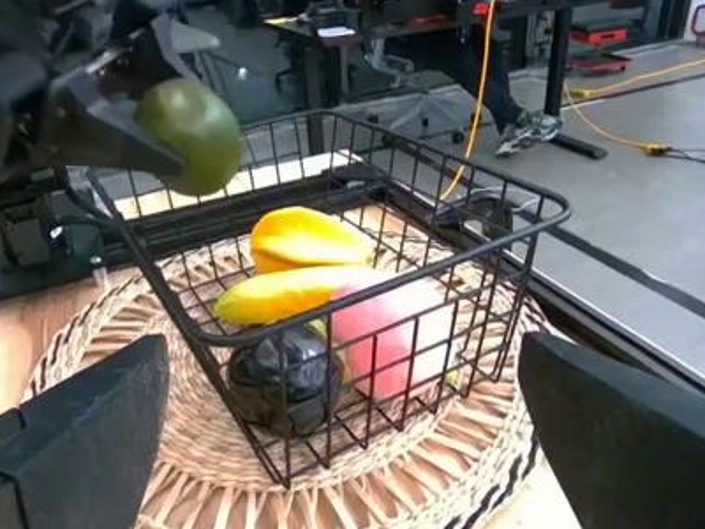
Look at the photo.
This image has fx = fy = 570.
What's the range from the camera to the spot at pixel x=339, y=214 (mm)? 622 mm.
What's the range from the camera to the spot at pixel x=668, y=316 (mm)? 1853 mm.
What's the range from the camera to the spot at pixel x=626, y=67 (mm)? 4184 mm.
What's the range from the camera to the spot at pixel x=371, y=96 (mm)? 3528 mm.
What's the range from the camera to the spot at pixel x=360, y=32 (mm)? 2197 mm.
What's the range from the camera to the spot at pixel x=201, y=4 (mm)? 3282 mm.
